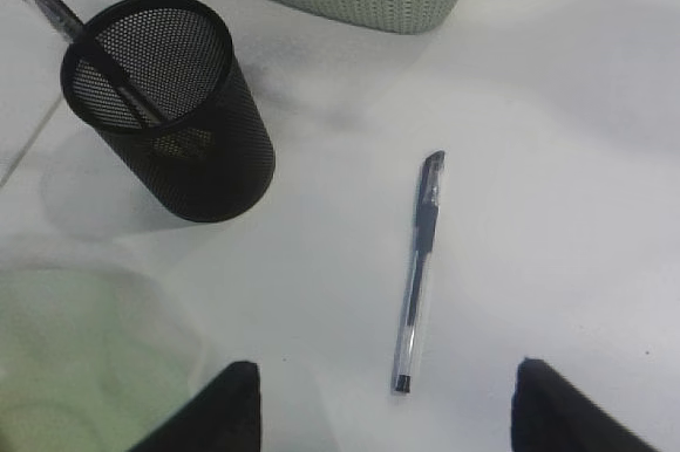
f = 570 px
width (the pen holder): 3.1 inches
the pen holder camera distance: 13.8 inches
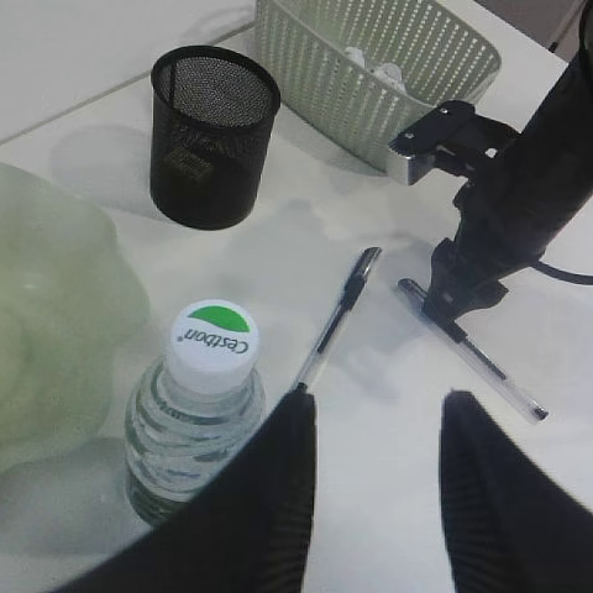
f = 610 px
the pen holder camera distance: 15.5 inches
